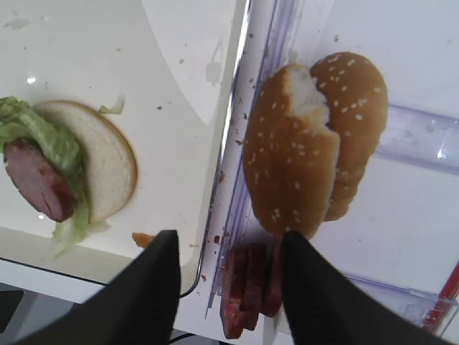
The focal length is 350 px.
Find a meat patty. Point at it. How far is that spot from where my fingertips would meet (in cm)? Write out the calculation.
Where the fingertips would meet: at (230, 258), depth ≈ 11.9 cm
Meat patty: at (37, 181), depth ≈ 22.3 cm
Ahead = object depth - fingertip depth = 22.3 - 11.9 = 10.4 cm
Right of the fingertips ≈ -12.2 cm
Down from the fingertips ≈ -2.0 cm
Straight-line distance = sqrt(ahead^2 + right^2 + down^2) = sqrt(10.4^2 + (-12.2)^2 + (-2.0)^2) = 16.2 cm
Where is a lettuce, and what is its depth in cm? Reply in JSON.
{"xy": [19, 122], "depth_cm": 20.9}
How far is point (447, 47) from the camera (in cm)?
19.6
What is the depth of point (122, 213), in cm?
27.0
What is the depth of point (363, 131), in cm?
14.4
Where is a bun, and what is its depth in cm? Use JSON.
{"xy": [290, 147], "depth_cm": 13.8}
